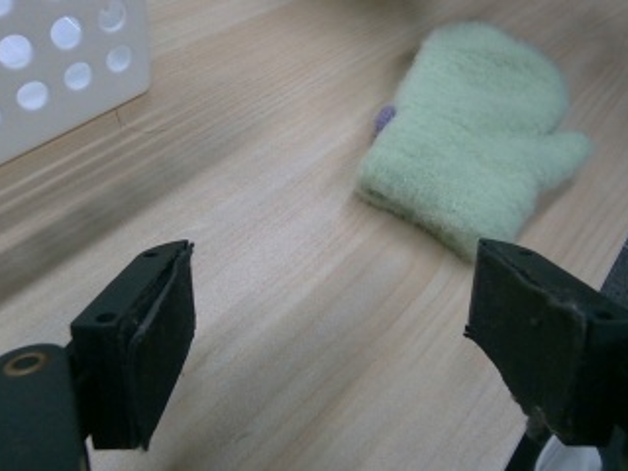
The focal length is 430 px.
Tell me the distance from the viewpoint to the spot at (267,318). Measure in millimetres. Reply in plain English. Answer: The camera is separated from the spot at (267,318) by 128 millimetres.
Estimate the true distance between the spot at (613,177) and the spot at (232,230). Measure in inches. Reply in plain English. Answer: A straight line from the spot at (613,177) to the spot at (232,230) would be 7.0 inches long.
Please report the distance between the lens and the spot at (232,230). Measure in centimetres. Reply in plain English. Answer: Along the camera's viewing axis, the spot at (232,230) is 14.1 centimetres out.
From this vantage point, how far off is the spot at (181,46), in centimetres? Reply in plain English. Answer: The spot at (181,46) has a depth from the camera of 18.2 centimetres.
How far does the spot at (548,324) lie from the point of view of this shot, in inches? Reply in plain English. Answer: Seen from the camera, the spot at (548,324) lies at a depth of 2.8 inches.
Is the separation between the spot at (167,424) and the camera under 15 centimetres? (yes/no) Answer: yes
